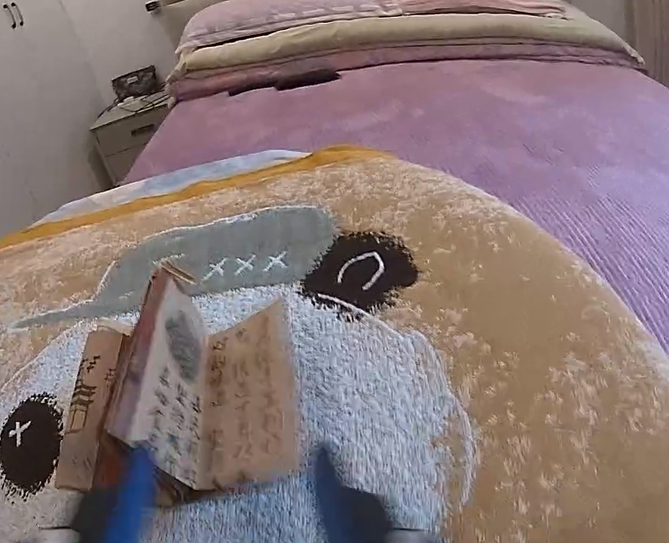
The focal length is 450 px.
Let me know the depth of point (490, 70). Around 120 cm.
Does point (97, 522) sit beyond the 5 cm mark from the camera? Yes.
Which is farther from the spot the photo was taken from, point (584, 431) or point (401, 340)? My answer is point (401, 340).
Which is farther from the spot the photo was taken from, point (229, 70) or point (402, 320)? Point (229, 70) is deeper.
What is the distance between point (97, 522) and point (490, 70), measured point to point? Best guess: 141 cm.
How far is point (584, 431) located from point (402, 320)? Approximately 9 cm.
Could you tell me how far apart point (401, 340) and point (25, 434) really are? About 18 cm, straight-line.
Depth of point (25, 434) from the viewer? Around 17 cm.
